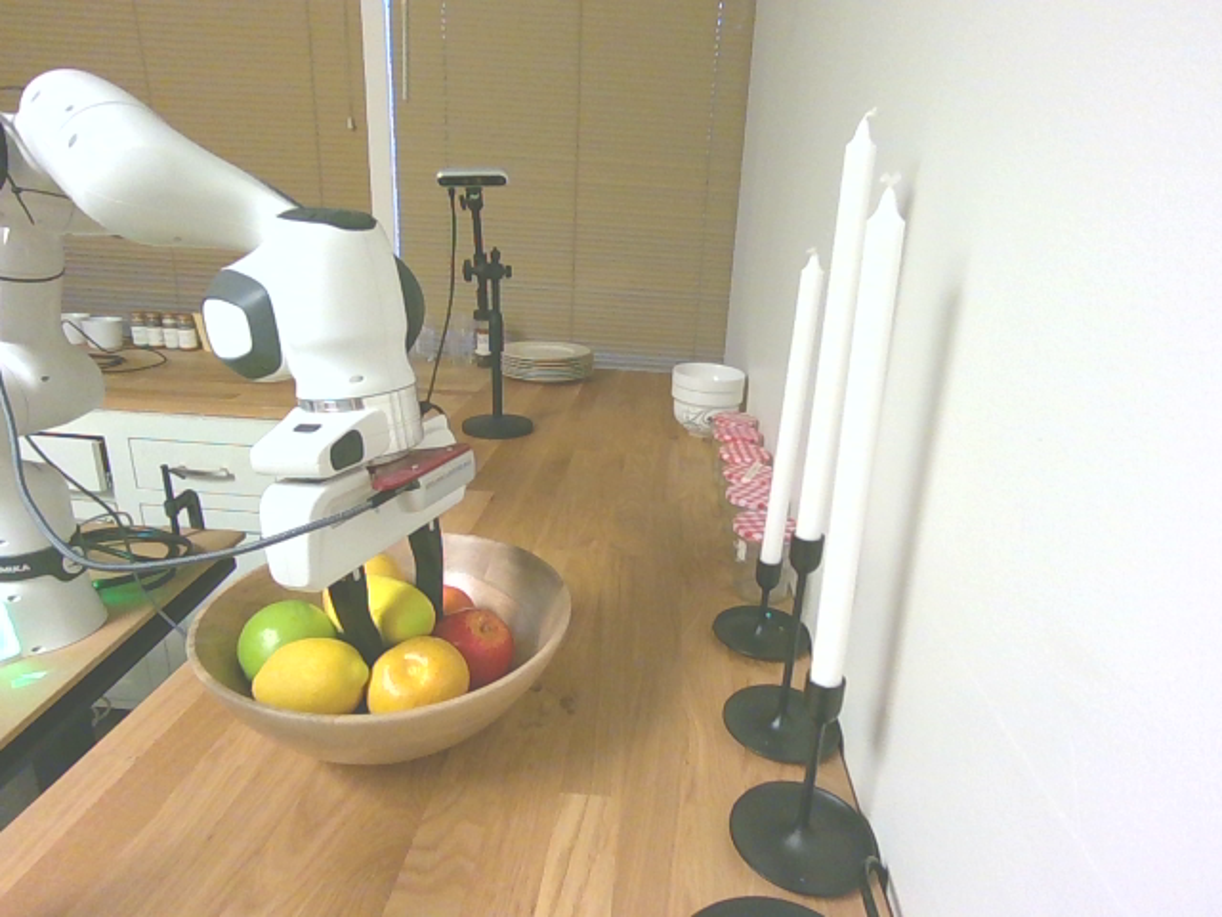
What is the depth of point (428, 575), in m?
0.65
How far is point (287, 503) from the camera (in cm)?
50.4
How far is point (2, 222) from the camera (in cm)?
73.2
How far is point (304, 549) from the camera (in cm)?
50.4
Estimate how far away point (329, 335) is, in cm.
51.8
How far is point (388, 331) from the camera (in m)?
0.54
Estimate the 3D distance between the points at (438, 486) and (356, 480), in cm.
10.6
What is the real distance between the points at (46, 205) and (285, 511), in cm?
49.6
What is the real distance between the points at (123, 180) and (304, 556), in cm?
38.9
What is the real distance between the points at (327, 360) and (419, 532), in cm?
17.7
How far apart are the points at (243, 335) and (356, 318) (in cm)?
9.5
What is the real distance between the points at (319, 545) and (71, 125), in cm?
44.7
